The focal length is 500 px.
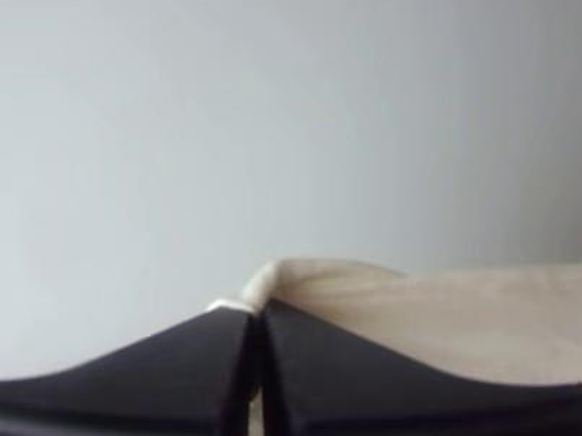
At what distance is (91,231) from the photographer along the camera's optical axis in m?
0.62

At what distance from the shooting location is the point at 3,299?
23.91 inches

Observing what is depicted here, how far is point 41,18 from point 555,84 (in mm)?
778

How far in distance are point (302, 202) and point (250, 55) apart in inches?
8.09

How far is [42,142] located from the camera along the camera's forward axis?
0.59m

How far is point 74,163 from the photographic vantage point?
0.60m

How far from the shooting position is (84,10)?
573mm

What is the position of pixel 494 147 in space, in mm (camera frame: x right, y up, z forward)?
(308, 101, 702)

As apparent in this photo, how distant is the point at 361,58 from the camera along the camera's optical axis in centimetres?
64.5

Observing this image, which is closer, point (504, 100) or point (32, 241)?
point (32, 241)

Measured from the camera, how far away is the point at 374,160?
670 mm

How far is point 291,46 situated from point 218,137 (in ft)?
0.50

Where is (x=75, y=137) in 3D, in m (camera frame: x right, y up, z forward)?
(-0.278, 0.102, 0.596)

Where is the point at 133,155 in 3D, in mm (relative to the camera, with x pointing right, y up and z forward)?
(-201, 79, 613)

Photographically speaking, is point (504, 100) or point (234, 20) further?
point (504, 100)

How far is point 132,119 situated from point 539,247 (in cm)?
65.0

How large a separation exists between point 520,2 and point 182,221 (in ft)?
2.01

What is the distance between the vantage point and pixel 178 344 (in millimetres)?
74

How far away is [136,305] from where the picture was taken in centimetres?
64.0

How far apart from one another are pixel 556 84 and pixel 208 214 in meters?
0.58
